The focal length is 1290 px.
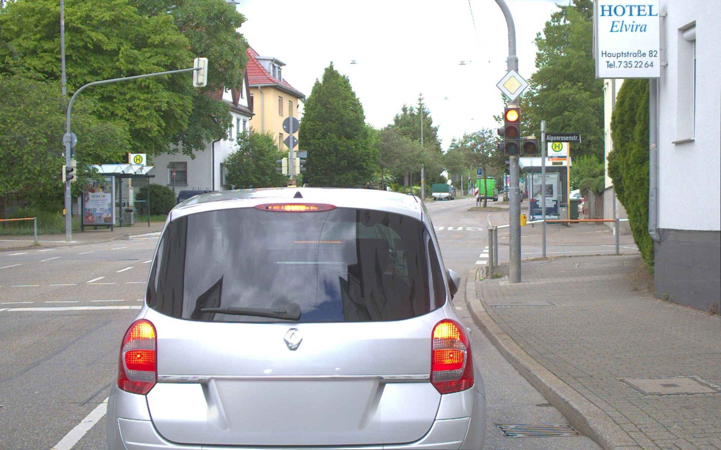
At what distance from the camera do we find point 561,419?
9.00 metres

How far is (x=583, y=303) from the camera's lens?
57.6 ft

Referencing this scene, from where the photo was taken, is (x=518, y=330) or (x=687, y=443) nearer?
(x=687, y=443)

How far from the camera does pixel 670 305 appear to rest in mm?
16644

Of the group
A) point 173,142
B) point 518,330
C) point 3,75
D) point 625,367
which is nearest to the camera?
point 625,367

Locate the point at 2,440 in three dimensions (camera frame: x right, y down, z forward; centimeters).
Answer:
(-226, 139, 818)

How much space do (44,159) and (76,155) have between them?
2576 millimetres

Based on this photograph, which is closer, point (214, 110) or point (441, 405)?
point (441, 405)

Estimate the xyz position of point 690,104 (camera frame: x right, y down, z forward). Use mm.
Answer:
(4174, -1443, 16143)

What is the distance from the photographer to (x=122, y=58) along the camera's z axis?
6347cm

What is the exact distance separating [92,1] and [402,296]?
2435 inches

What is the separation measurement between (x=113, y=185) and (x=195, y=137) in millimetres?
16040

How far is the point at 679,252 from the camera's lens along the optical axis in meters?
16.4

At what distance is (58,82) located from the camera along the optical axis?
6284 centimetres

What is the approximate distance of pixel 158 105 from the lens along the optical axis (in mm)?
62374

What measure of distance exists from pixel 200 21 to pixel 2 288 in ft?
153

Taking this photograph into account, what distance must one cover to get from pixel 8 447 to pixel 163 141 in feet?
188

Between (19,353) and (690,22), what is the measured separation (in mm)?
9066

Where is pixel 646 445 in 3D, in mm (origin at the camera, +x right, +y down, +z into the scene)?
(1741, 1352, 7768)

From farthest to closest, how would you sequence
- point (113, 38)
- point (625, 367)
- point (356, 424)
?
1. point (113, 38)
2. point (625, 367)
3. point (356, 424)

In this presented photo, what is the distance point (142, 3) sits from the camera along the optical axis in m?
67.0

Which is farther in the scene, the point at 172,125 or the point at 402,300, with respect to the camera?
the point at 172,125

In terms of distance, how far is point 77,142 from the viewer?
155ft
